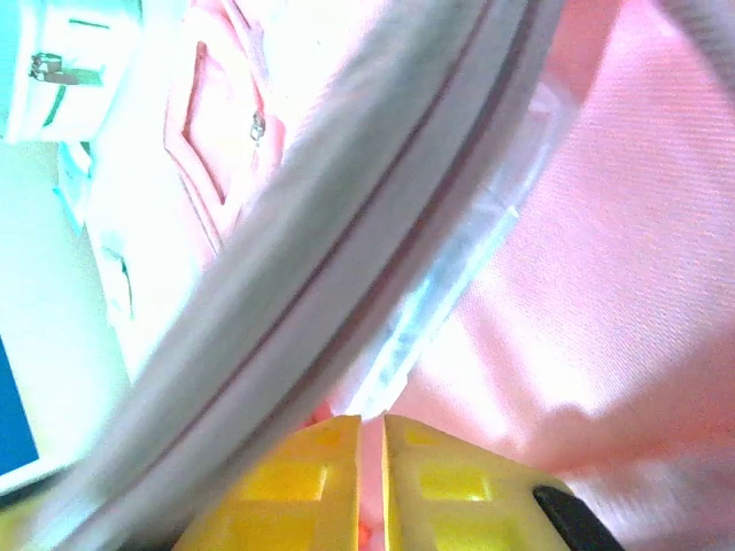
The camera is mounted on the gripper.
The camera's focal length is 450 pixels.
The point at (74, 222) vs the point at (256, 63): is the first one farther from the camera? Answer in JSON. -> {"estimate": true}
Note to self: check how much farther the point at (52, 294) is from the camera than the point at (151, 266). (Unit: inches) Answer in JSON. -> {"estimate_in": 6.0}
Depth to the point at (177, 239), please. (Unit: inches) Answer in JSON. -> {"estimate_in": 18.1}
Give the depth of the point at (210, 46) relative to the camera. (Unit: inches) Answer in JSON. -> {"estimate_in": 9.2}
